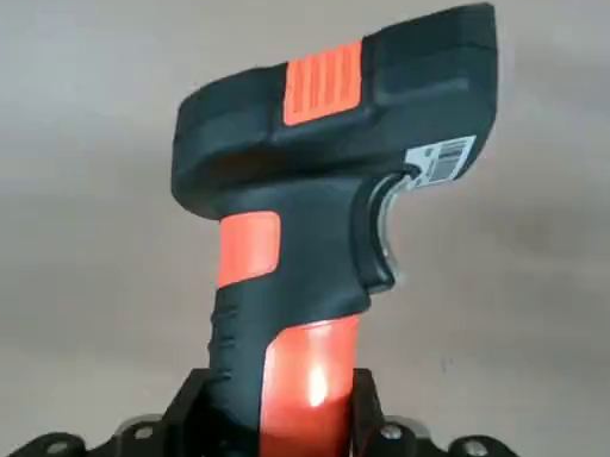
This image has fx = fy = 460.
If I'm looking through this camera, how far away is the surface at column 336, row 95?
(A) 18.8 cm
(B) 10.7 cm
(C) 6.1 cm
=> B
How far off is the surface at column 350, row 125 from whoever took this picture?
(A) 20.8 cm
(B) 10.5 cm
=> B
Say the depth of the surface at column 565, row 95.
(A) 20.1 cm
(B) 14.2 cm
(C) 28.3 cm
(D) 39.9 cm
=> D
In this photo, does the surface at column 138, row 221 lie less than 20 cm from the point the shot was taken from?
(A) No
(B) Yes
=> A
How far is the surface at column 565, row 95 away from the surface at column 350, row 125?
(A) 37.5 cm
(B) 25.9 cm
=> A
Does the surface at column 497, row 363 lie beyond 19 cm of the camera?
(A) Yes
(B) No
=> A
